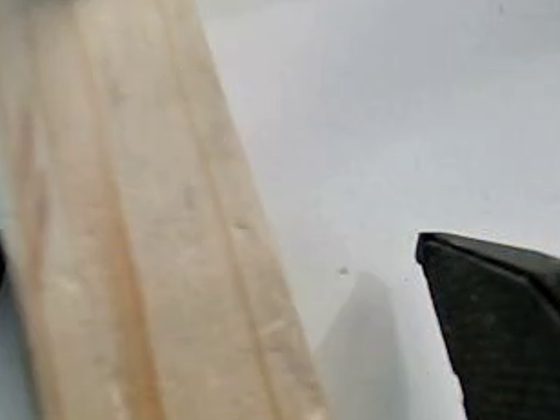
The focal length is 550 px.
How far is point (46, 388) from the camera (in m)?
0.08
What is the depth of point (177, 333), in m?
0.08
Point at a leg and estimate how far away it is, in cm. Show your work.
Location: (140, 279)
Edges: (7, 197), (240, 151)
Span in the image = √((240 - 7)² + (197 - 151)²) = 237 px
True span ≈ 3.7 cm
Distance = focal length · true span / span in the image = 550 · 3.7 / 237 = 8.6 cm
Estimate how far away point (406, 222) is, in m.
0.11
